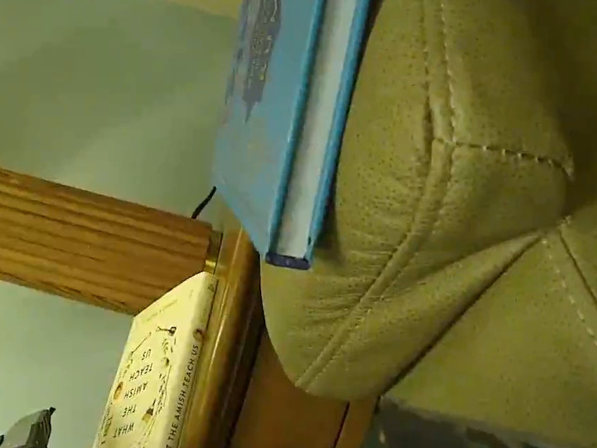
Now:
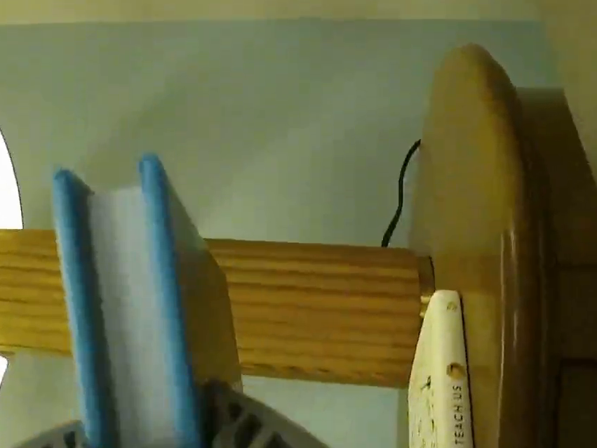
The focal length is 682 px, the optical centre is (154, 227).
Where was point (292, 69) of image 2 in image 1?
[172, 51]
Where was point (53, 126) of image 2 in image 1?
out of view
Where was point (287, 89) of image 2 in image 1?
[163, 68]
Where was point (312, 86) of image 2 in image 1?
[185, 70]
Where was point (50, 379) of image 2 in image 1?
out of view
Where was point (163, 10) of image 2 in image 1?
out of view
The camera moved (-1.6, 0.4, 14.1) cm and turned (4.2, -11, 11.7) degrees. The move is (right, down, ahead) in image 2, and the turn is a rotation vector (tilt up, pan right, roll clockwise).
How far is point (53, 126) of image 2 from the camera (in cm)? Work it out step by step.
In image 1: out of view, so can't triangulate
Depth by eye ≈ 128.5 cm
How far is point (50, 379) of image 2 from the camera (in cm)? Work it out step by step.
In image 1: out of view, so can't triangulate
Depth by eye ≈ 98.4 cm
